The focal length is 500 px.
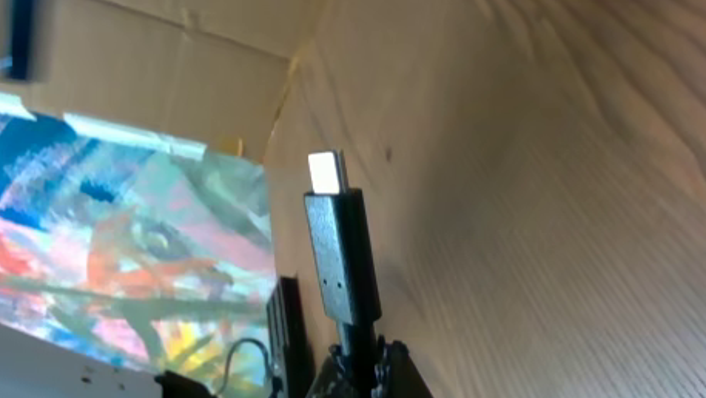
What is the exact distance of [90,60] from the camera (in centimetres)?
77.1

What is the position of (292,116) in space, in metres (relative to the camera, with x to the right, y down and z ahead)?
(-0.096, -0.130, 0.796)

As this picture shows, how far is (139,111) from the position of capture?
839 mm

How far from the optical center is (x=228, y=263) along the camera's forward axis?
111.5 centimetres

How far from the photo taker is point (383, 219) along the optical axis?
1.483ft

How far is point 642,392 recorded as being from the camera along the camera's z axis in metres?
0.208

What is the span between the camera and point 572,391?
23.8 centimetres

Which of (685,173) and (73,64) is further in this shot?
(73,64)

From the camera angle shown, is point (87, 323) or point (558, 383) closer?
point (558, 383)

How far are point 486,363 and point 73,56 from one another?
758 mm

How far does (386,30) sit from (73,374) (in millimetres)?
427

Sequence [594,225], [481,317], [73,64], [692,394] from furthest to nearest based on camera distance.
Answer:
1. [73,64]
2. [481,317]
3. [594,225]
4. [692,394]

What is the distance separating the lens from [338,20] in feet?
2.247

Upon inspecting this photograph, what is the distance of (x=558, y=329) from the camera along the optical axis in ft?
0.831

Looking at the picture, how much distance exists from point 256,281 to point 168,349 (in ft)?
1.069

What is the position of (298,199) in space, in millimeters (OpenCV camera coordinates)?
(-75, 1, 689)

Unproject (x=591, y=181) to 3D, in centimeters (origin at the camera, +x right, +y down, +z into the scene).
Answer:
(12.1, -0.9, 25.4)

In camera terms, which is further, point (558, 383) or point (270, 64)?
point (270, 64)

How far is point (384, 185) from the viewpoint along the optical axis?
462 mm

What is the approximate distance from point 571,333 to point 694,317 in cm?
6.1

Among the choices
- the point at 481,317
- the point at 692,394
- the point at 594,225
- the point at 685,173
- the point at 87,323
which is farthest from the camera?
the point at 87,323

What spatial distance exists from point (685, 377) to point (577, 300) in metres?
0.060

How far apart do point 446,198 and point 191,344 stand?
3.587 ft
